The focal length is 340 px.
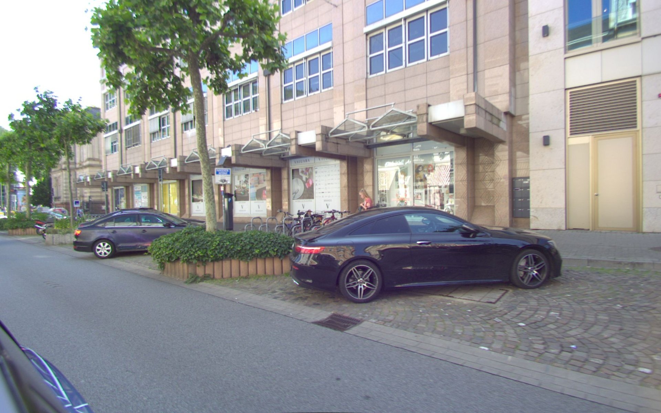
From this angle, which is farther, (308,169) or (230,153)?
(308,169)

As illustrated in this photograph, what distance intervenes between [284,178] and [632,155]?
14.0 metres

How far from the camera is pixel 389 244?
526 centimetres

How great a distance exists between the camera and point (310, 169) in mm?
17633

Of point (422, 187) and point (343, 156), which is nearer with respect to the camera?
point (422, 187)

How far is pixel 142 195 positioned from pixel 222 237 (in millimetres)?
27203

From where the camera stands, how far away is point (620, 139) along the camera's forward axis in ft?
31.9

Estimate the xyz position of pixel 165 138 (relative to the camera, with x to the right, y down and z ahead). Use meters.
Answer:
(-12.58, -5.14, 27.09)

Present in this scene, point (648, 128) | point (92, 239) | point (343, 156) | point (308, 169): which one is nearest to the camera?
point (648, 128)

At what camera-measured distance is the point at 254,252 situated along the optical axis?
7.43 m

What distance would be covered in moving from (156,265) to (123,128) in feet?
93.2

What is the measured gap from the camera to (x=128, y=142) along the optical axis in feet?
104

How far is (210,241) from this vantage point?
7.58 m

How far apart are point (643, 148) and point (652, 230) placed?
7.07 feet

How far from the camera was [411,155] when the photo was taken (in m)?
13.9

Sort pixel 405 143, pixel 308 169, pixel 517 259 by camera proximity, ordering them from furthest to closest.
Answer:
pixel 308 169 → pixel 405 143 → pixel 517 259

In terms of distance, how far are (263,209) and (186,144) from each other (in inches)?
363

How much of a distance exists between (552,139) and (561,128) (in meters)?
0.39

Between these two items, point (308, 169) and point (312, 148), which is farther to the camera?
point (308, 169)

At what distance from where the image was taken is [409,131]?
11901mm

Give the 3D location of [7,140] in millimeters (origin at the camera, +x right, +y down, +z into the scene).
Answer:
(-21470, -4262, 23215)

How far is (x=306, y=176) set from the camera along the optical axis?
17813 mm

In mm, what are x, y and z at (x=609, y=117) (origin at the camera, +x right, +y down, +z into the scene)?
(8180, -2452, 9902)
